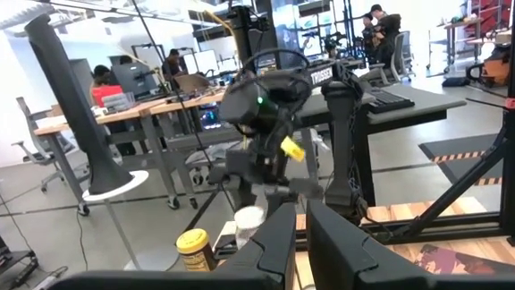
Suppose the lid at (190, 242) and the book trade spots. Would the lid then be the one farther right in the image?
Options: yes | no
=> yes
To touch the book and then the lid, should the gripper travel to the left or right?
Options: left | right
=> left
